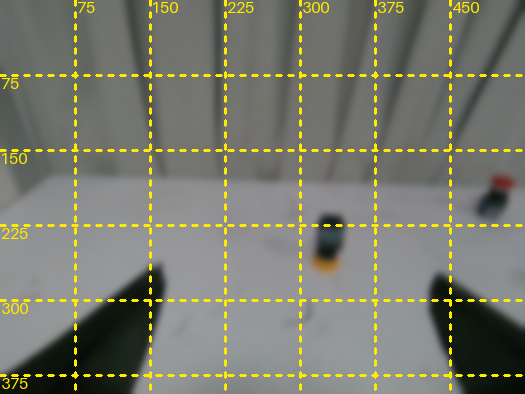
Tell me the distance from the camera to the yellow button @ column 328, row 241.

449 millimetres.

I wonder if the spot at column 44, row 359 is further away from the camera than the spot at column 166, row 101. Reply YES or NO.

NO.

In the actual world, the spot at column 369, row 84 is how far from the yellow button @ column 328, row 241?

309 millimetres.

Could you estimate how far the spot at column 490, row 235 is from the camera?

565 millimetres.

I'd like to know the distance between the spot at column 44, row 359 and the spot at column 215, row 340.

333 millimetres.

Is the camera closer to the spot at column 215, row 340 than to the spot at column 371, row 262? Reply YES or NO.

YES.

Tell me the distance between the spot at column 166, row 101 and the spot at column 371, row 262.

447 millimetres.

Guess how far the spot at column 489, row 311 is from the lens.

81 millimetres.

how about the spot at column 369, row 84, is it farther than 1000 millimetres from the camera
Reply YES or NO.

NO.

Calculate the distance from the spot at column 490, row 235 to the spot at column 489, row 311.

591 millimetres.

